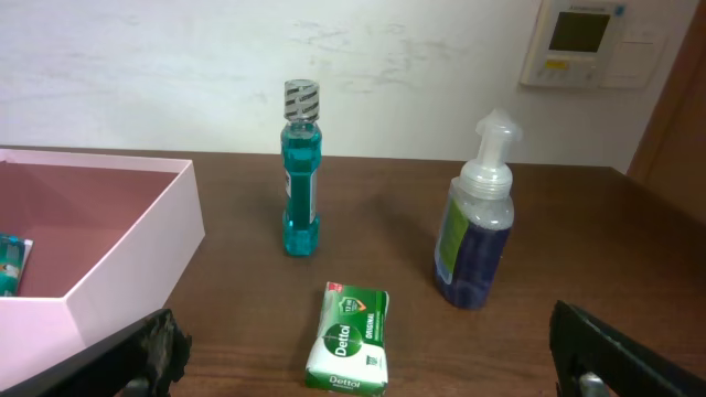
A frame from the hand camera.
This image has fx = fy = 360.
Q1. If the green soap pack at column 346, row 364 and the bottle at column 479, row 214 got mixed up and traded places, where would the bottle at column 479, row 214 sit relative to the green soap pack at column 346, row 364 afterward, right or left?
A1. left

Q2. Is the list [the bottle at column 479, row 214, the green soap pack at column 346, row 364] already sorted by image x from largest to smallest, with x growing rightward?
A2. yes

